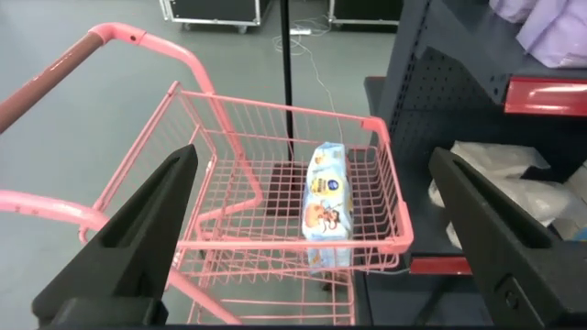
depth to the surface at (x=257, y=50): 88 in.
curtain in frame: No.
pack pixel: (x=327, y=202)
